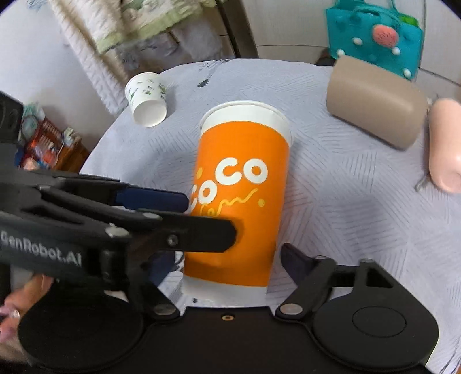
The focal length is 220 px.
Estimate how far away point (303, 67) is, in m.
0.283
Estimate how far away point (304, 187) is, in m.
0.193
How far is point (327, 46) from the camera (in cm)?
60.2
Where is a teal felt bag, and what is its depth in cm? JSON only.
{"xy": [381, 48], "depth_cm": 37.8}
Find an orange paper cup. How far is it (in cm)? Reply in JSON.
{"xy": [245, 138], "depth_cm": 13.6}
